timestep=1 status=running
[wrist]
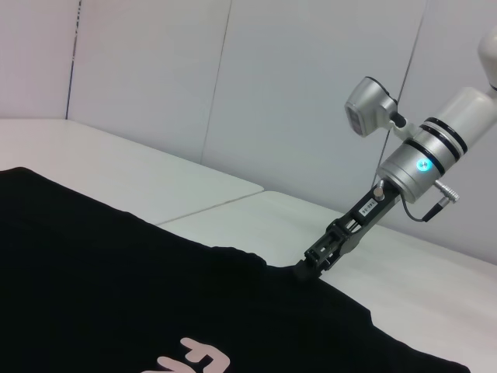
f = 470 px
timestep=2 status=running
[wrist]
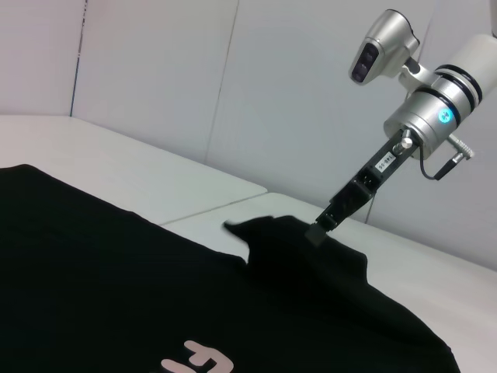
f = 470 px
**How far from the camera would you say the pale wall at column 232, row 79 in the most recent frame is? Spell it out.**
ninety-four centimetres

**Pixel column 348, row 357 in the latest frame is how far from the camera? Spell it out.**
forty-two centimetres

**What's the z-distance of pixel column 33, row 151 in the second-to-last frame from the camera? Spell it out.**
eighty-two centimetres

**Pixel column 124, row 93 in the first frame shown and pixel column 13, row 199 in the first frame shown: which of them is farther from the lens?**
pixel column 124, row 93 in the first frame shown

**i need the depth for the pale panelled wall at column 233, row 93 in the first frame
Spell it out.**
ninety-four centimetres

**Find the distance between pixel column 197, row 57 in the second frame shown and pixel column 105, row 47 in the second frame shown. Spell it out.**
twenty-three centimetres

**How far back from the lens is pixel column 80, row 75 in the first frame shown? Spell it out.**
one hundred eight centimetres

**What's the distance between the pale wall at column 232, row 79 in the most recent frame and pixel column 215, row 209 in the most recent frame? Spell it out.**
thirty-three centimetres

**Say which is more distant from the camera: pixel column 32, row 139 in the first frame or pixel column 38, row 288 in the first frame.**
pixel column 32, row 139 in the first frame

